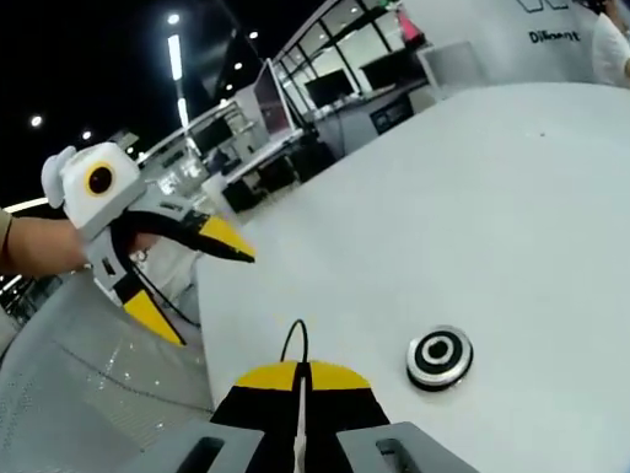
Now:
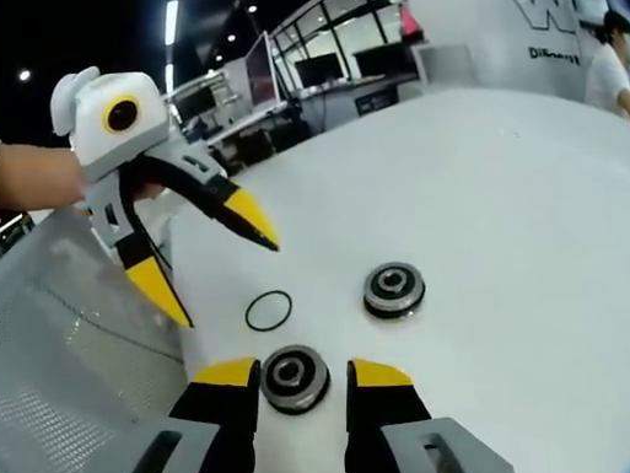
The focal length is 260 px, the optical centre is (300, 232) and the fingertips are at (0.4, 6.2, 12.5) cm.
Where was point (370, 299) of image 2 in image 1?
[415, 374]
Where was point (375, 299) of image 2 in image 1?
[421, 374]
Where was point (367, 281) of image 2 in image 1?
[409, 352]
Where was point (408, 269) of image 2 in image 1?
[453, 333]
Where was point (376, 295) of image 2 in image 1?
[421, 370]
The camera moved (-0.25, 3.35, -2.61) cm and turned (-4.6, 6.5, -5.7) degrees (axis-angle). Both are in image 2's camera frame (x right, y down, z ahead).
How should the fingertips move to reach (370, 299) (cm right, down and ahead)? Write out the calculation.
In image 1: (415, 374)
Lens distortion: too large to triangulate
Depth ≈ 16.4 cm
Right of the camera ≈ 4.7 cm
Down from the camera ≈ 4.4 cm
From the fingertips = (right, down, depth) − fingertips = (4.7, 4.4, 16.4) − (0.4, 6.2, 12.5) = (4.3, -1.8, 3.9) cm
Would the fingertips close on that exact spot? no
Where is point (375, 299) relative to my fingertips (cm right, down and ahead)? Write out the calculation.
In image 1: (421, 374)
Lens distortion: too large to triangulate
Depth ≈ 16.2 cm
Right of the camera ≈ 4.9 cm
Down from the camera ≈ 4.4 cm
From the fingertips = (right, down, depth) − fingertips = (4.9, 4.4, 16.2) − (0.4, 6.2, 12.5) = (4.5, -1.8, 3.7) cm
Would the fingertips close on that exact spot? no
